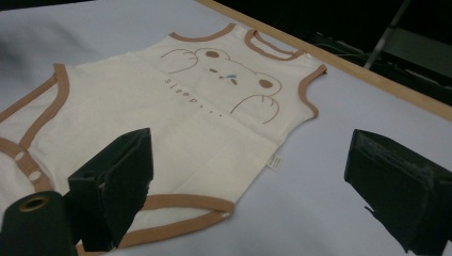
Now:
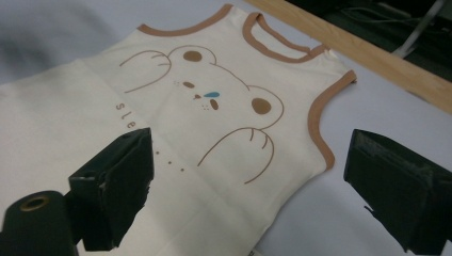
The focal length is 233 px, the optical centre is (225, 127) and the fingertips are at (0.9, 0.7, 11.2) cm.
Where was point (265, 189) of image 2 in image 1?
[277, 126]
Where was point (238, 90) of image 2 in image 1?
[248, 74]
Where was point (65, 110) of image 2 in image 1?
[129, 82]
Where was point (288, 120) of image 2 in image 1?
[285, 91]
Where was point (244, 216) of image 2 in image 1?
[266, 138]
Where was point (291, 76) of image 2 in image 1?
[283, 68]
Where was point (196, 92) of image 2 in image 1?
[220, 74]
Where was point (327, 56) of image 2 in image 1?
[306, 56]
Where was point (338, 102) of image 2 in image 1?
[316, 83]
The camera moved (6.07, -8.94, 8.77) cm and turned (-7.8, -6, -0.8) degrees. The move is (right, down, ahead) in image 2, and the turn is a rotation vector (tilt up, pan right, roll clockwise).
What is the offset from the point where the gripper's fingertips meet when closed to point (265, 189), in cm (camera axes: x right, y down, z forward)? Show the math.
Match in image 1: (277, 126)
Lens distortion: small
With the camera's turn undone = (277, 126) rotated by (7.8, 6, 0.8) degrees = (304, 94)
Shift in y = 94 - 189 = -95 px
Pixels from centre = 94 - 127 = -33 px
Depth = (focal length × move down - pixels from centre × move ahead) / shift = (233 × (-8.94) - (-33) × 8.77) / (-95) = (-2083.02 - (-289.41)) / (-95) = -1793.61 / (-95) = 18.9 cm
Right of the camera = (x - centre x) × depth / focal length = (265 - 225) × 18.9 / 233 = 3.2 cm
Down from the camera = (y - centre y) × depth / focal length = (189 - 127) × 18.9 / 233 = 5.0 cm
Offset = (right, down, depth) - fingertips = (3.2, 5.0, 18.9) - (0.9, 0.7, 11.2) = (2.3, 4.3, 7.7) cm
Is that point where the fingertips would close? no
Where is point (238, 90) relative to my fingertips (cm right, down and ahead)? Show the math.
Match in image 1: (248, 74)
Lens distortion: small
With the camera's turn undone = (248, 74) rotated by (7.8, 6, 0.8) degrees = (276, 39)
Shift in y = 39 - 90 = -51 px
Pixels from centre = 39 - 127 = -88 px
Depth = (focal length × move down - pixels from centre × move ahead) / shift = (233 × (-8.94) - (-88) × 8.77) / (-51) = (-2083.02 - (-771.76)) / (-51) = -1311.26 / (-51) = 25.7 cm
Right of the camera = (x - centre x) × depth / focal length = (238 - 225) × 25.7 / 233 = 1.4 cm
Down from the camera = (y - centre y) × depth / focal length = (90 - 127) × 25.7 / 233 = -4.1 cm
Offset = (right, down, depth) - fingertips = (1.4, -4.1, 25.7) - (0.9, 0.7, 11.2) = (0.5, -4.8, 14.5) cm
Is that point where the fingertips would close? no
